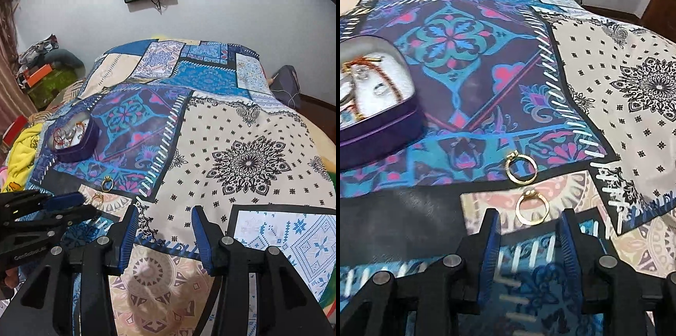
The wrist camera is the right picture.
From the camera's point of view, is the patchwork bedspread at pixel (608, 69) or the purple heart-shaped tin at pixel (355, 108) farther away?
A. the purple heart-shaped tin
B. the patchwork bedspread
B
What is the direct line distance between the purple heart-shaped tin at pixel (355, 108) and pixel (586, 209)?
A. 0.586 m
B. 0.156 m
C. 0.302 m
B
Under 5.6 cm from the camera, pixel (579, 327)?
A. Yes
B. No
B
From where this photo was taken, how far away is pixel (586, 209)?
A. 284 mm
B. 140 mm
B
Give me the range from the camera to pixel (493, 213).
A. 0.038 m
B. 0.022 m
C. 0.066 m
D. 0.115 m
D
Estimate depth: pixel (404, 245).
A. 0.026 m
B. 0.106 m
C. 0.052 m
B
